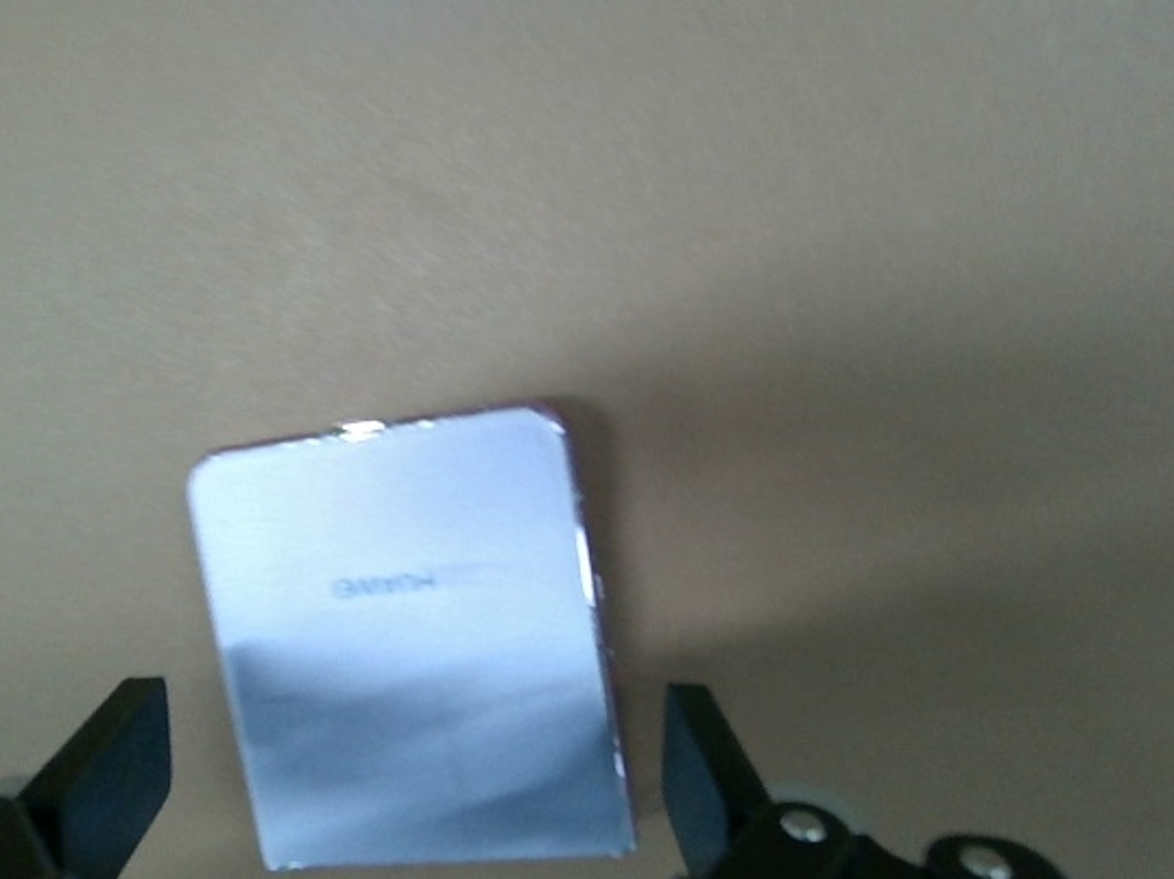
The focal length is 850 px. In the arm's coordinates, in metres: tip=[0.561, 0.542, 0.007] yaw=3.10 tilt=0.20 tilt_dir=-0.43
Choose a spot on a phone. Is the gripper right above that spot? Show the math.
Phone: pixel (409, 635)
Where the gripper would land: (430, 697)
Offset right in the picture ≈ -0.005 m
Offset up in the picture ≈ 0.013 m
Picture right, in the arm's axes = (cos(yaw), sin(yaw)) = (cos(3.10), sin(3.10)) = (-0.999, 0.042)
Picture up, in the arm's axes = (-sin(yaw), cos(yaw)) = (-0.042, -0.999)
Move = offset right × picture right + offset up × picture up = -0.005 × (-0.999, 0.042) + 0.013 × (-0.042, -0.999) = (0.004, -0.013) m
Goal = tip + move = (0.561, 0.542) + (0.004, -0.013) = (0.565, 0.529) m
Distance to move = √(0.004² + (-0.013)²) = 0.014 m
Lined up (within 0.02 m)? 0.014 < 0.02, so yes
